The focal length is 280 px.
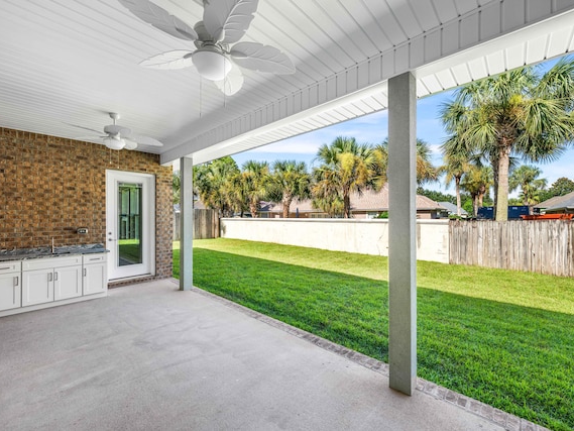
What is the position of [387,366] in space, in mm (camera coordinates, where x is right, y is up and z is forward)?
(1041, -1559, 2880)

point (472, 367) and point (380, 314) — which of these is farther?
point (380, 314)

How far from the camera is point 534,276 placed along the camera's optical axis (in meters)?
5.95

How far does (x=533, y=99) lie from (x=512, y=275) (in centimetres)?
502

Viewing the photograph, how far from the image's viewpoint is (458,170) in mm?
13359

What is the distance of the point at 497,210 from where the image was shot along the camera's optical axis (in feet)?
27.8

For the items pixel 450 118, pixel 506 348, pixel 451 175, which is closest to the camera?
pixel 506 348

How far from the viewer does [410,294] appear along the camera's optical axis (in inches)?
97.0

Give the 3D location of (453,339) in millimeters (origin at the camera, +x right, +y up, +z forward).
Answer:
(2053, -1531, 3423)

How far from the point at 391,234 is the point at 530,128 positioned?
8042 mm

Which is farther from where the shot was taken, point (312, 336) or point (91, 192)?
point (91, 192)

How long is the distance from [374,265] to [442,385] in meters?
5.52

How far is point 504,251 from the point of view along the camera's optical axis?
658 centimetres

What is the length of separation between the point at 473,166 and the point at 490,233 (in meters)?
7.17

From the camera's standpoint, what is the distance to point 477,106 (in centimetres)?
842

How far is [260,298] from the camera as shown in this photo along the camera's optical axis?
207 inches

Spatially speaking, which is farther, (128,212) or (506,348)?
(128,212)

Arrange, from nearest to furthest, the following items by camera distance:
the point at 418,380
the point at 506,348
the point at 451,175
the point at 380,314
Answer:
1. the point at 418,380
2. the point at 506,348
3. the point at 380,314
4. the point at 451,175

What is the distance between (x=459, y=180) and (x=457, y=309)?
16.4 meters

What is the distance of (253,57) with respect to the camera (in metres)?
2.05

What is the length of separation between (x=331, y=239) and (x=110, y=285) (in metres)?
7.20

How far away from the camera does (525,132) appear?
8008mm

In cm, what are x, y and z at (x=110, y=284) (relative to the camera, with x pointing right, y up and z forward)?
(-368, -144, 603)
